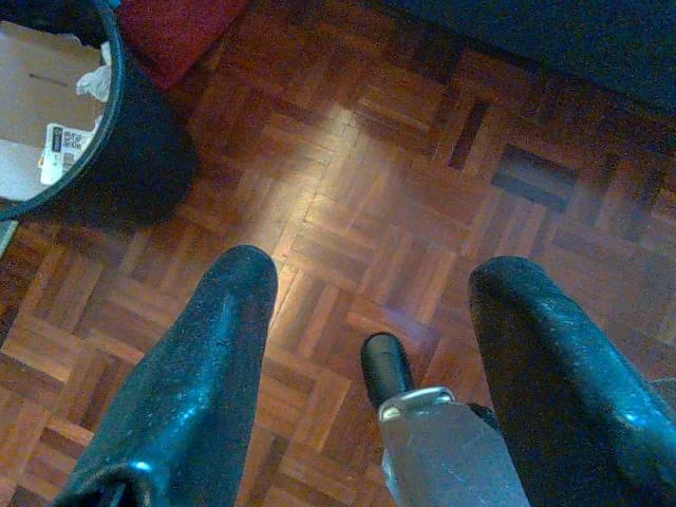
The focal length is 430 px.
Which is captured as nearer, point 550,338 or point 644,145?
point 550,338

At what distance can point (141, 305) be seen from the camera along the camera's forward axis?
70.6 centimetres

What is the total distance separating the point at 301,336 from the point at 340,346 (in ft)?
0.212

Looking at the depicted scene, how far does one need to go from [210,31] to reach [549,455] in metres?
0.765

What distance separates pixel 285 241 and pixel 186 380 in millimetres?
648

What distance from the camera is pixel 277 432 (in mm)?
673

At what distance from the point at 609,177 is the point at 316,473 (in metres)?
0.662

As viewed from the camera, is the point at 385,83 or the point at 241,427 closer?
the point at 241,427

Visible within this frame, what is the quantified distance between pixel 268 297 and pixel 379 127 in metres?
0.657

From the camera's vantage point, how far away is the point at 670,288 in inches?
25.98

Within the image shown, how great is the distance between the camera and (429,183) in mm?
696

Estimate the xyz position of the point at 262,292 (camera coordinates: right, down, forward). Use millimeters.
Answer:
(-16, 8, 90)

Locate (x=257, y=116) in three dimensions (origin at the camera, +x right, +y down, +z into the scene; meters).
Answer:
(-0.135, -0.232, 0.729)

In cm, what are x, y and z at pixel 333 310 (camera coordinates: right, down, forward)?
(-0.5, 9.1, 68.6)

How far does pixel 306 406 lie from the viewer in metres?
0.674

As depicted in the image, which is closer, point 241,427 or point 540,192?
point 241,427

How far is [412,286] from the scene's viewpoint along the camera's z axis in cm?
68.1

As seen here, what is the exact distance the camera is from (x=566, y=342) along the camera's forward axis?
66mm

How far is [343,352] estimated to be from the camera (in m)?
0.678

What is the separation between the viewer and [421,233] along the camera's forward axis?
27.10 inches

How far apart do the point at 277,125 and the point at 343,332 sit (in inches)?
14.28
